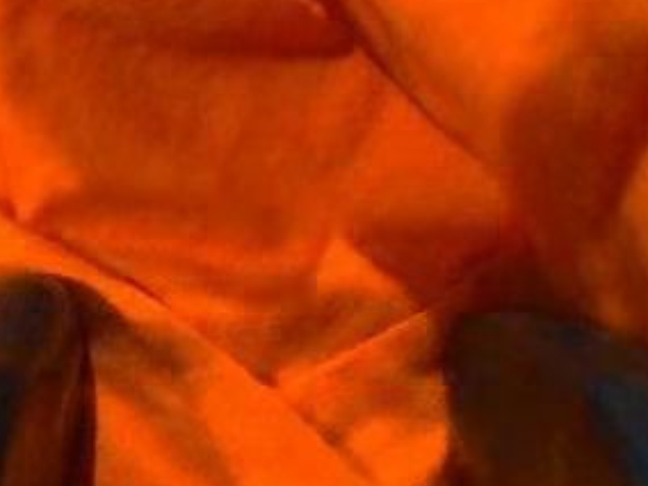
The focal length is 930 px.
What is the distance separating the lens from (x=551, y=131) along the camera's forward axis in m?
0.083

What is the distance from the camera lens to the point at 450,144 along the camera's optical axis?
0.312 ft

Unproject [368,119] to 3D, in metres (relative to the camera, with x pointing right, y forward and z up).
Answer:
(0.004, 0.097, 0.013)

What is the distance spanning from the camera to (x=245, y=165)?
0.099 metres

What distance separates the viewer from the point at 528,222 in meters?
0.093

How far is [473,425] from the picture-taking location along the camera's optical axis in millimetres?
99

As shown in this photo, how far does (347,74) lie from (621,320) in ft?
0.119

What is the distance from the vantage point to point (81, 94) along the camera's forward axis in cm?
9.2

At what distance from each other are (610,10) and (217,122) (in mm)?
39

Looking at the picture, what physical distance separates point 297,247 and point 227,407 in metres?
0.020

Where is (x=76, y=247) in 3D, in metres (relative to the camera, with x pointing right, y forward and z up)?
(-0.028, 0.102, 0.000)

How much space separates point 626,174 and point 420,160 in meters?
0.020

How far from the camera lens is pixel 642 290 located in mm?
89

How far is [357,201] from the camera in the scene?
0.329 feet

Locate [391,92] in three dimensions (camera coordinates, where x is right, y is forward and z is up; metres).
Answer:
(0.007, 0.096, 0.015)

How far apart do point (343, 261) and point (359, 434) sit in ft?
0.066

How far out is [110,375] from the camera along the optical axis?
0.333ft
